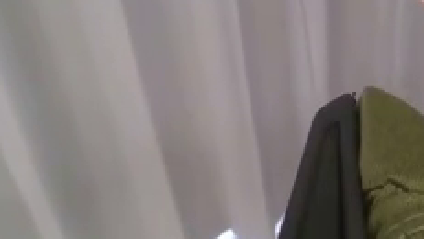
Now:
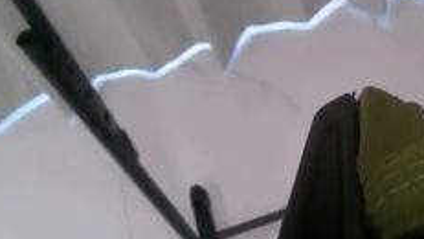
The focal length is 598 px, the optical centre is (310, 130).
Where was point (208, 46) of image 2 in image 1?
out of view
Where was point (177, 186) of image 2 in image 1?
out of view
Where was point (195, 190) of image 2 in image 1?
out of view
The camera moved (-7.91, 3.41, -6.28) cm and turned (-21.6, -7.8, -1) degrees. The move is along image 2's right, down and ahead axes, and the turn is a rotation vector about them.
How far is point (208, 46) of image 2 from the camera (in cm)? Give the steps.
In image 1: out of view, so can't triangulate
Estimated depth ≈ 152.2 cm
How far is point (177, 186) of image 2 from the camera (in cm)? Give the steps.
In image 1: out of view, so can't triangulate
Estimated depth ≈ 135.7 cm
